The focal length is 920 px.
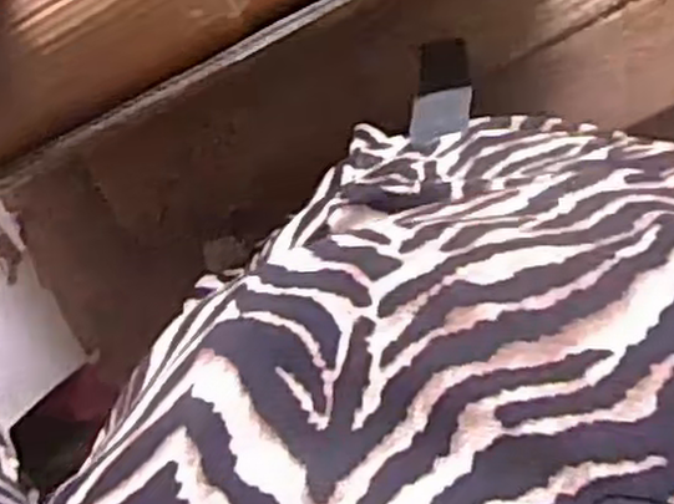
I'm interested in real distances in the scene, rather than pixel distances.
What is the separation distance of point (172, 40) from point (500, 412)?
13.16 inches

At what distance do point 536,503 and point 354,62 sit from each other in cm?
57.8

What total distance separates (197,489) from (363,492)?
0.133 ft

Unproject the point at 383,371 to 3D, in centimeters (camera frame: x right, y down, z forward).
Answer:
(1.0, 2.9, 24.1)

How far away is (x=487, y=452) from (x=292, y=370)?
0.052 metres

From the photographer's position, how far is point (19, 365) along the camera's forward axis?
0.822 meters

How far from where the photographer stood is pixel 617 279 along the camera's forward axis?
0.850ft

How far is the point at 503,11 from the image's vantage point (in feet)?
2.397

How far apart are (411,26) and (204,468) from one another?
563mm

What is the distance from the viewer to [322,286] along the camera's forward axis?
26.6cm

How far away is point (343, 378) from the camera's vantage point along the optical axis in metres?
0.243

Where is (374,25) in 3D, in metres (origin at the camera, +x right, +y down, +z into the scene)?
(0.029, -0.182, 0.739)

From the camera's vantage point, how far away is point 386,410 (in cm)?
23.7

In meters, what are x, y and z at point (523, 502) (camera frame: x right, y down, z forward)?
(0.038, 0.052, 0.212)

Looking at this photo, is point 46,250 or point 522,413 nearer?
point 522,413

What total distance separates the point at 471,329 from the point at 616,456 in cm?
4.7

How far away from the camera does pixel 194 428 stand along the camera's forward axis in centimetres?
24.1

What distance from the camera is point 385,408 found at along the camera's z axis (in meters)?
0.237

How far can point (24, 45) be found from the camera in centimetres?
47.3
